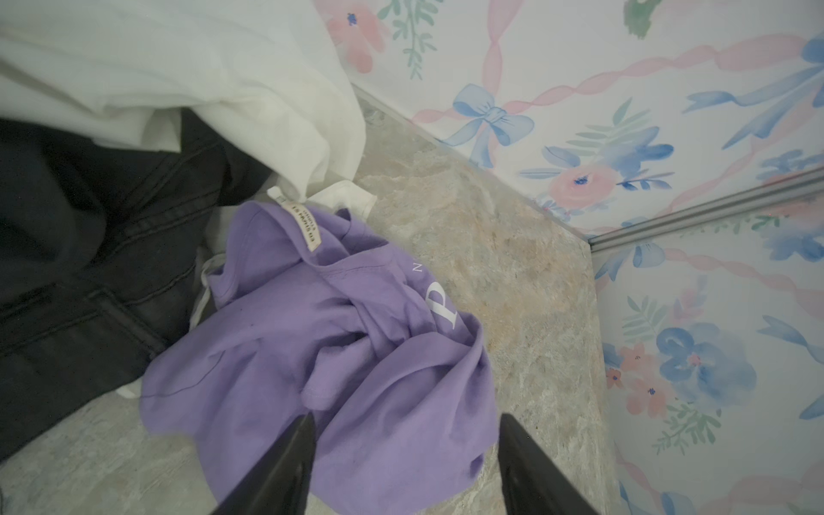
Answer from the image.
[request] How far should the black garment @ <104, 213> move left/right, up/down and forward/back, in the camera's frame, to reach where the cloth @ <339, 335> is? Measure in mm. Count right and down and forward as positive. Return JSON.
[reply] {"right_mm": 117, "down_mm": 96, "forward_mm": 113}
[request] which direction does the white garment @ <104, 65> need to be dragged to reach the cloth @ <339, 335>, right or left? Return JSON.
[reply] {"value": "right"}
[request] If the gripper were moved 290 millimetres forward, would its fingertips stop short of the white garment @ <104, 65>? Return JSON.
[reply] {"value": false}
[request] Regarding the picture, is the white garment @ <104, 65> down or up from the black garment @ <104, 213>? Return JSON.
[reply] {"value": "up"}
